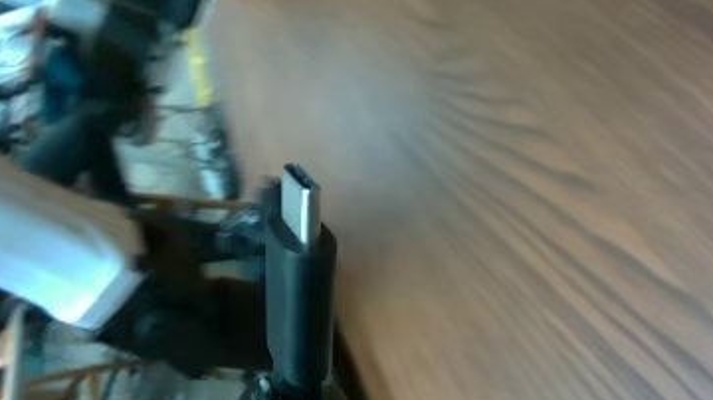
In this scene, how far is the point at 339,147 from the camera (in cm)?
51.5

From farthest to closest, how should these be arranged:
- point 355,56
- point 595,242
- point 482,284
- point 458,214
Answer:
point 355,56, point 458,214, point 482,284, point 595,242

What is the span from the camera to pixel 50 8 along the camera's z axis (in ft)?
10.137

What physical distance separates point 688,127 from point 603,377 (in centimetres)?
11.8

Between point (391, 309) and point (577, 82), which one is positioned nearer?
point (577, 82)

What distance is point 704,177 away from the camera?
0.282m

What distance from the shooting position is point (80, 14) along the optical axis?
3.143 metres

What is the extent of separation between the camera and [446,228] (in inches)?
15.76

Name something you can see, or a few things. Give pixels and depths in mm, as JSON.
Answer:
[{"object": "connector", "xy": [300, 272], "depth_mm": 86}]

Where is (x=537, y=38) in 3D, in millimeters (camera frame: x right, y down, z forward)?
(103, -93, 373)

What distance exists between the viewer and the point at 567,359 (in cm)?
31.7

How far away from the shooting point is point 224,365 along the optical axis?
42.2cm

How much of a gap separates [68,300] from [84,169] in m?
1.598

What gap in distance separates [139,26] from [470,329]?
328.5 cm

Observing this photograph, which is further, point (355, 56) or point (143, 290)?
point (355, 56)

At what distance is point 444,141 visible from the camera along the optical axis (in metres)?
0.419

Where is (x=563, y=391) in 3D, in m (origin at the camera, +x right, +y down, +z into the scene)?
(0.097, 0.090, 0.314)

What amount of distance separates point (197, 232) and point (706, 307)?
0.937ft
